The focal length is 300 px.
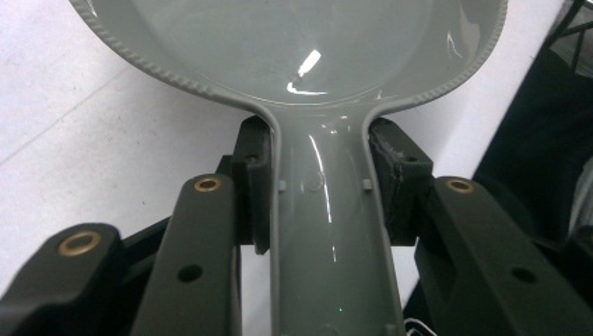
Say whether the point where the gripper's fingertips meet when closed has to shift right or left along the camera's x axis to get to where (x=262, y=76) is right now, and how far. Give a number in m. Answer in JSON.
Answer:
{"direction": "left", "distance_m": 0.018}

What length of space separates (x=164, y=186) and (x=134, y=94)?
5.9cm

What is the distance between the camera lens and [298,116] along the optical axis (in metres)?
0.10

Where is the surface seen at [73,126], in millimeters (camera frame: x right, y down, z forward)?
(-118, -22, 159)

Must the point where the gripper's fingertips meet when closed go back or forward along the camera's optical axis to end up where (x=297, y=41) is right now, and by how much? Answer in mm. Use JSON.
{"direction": "forward", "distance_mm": 21}

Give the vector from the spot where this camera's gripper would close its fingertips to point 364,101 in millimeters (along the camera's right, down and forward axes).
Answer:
(20, -19, 2)

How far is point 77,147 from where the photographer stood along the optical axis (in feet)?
0.51

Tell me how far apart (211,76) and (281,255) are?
0.249ft

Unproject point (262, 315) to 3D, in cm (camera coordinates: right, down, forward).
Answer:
(-1.6, 6.6, 13.6)

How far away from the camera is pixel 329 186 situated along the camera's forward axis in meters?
0.09

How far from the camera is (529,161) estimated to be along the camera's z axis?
0.28 meters

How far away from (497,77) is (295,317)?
0.703ft

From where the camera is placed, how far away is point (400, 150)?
0.09m

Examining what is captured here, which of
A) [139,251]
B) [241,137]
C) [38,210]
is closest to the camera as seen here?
[139,251]

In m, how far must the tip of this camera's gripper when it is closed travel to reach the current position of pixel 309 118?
0.01

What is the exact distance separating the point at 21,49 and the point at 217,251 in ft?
0.65

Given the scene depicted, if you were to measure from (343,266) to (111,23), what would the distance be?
0.11 m

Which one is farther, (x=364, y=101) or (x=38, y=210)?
(x=38, y=210)

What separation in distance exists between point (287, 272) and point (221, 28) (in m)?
0.10

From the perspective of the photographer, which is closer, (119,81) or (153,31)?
(153,31)

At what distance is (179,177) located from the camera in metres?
0.16

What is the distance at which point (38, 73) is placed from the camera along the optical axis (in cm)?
16.6

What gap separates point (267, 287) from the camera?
0.14m

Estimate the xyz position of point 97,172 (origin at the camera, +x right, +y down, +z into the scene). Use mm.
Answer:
(-100, 2, 151)

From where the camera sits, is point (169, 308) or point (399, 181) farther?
point (399, 181)

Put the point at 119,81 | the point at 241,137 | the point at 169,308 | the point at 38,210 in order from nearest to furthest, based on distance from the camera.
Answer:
the point at 169,308
the point at 241,137
the point at 38,210
the point at 119,81

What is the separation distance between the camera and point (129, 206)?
14.7 centimetres
